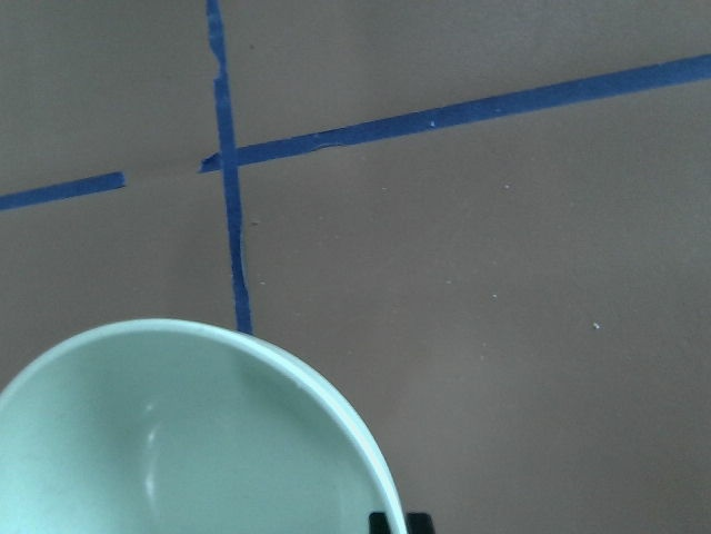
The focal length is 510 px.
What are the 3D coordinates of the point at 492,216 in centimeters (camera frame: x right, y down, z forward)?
(6.4, -2.3, 24.2)

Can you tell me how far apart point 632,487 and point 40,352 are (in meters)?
0.344

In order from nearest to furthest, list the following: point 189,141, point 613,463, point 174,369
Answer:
1. point 174,369
2. point 613,463
3. point 189,141

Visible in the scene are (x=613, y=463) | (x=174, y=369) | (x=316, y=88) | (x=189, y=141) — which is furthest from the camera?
(x=189, y=141)

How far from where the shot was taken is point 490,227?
242 mm

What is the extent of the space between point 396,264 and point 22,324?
0.832ft

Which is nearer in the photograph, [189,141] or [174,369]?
[174,369]

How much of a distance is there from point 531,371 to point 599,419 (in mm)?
35

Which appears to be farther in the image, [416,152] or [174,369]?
[416,152]

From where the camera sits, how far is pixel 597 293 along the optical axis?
22.8 centimetres

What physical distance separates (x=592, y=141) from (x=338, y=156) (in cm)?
12.0

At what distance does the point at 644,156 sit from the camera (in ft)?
0.729

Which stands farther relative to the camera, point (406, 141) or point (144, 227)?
point (144, 227)

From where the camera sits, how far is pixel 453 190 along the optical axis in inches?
9.74

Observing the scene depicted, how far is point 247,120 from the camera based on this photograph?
0.281m

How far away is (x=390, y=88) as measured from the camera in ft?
0.841

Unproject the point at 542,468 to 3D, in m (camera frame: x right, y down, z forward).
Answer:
(0.085, 0.093, 0.235)

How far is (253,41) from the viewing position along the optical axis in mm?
279

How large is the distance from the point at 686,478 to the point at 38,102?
410 millimetres

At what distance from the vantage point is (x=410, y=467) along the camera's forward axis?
0.834 feet

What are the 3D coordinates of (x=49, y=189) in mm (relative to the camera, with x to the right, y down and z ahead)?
(-196, -48, 326)

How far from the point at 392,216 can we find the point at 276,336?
0.297 ft

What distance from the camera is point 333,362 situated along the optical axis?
267 mm
